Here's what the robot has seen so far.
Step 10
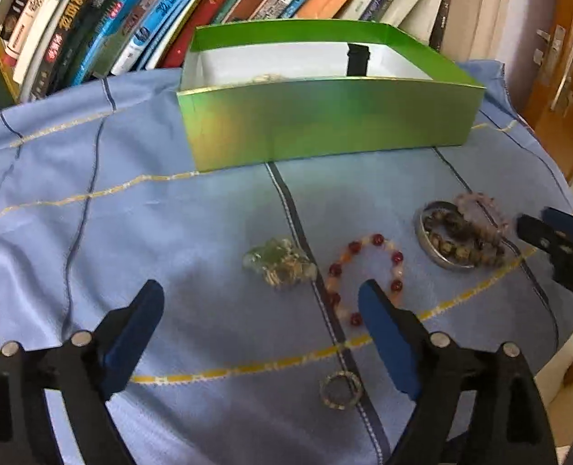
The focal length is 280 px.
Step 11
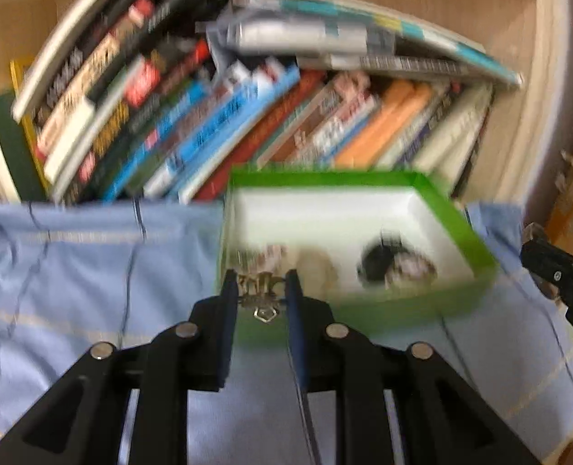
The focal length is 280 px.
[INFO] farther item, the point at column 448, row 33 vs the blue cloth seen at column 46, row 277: blue cloth seen at column 46, row 277
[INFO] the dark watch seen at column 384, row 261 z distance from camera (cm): 26.2
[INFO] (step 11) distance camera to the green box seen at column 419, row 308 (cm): 23.1
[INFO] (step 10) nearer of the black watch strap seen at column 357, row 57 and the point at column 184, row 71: point at column 184, row 71
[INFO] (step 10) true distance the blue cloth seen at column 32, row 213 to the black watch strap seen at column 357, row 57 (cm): 33.6
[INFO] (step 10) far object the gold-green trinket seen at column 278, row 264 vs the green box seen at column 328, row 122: green box
